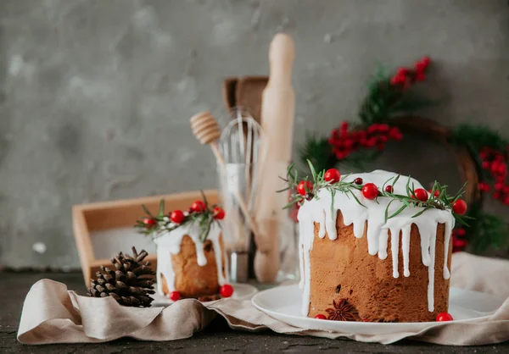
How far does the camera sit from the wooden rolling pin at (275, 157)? 1209 mm.
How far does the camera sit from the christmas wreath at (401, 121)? 1381 mm.
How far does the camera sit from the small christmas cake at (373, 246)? 898 mm.
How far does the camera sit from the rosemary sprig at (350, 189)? 912 mm.
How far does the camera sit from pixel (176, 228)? 1049 mm.
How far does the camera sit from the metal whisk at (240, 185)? 1194 mm.
